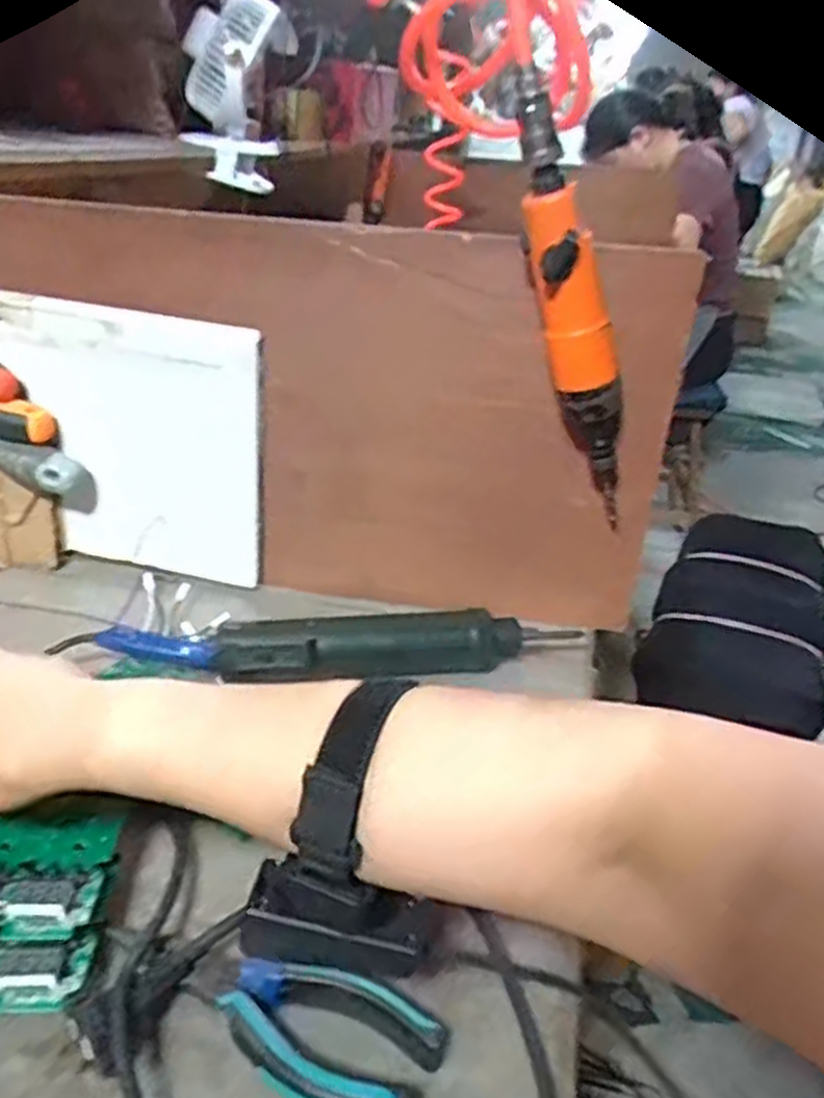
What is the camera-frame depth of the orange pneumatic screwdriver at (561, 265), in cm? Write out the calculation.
Edge pixels: (517, 66), (617, 520)
Real size across the view ≈ 27.6 cm
Apparent size = √((617 − 517)² + (520 − 66)²) = 465 px
Focal length ≈ 820 px
Distance from the camera = focal length × real size ÷ apparent size = 820 × 27.6 ÷ 465 = 48.7 cm
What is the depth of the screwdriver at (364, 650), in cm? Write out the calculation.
Edge pixels: (117, 653), (581, 634)
Real size across the view ≈ 30.6 cm
Apparent size = √((581 − 117)² + (653 − 634)²) = 464 px
Distance from the camera = focal length × real size ÷ apparent size = 820 × 30.6 ÷ 464 = 54.1 cm
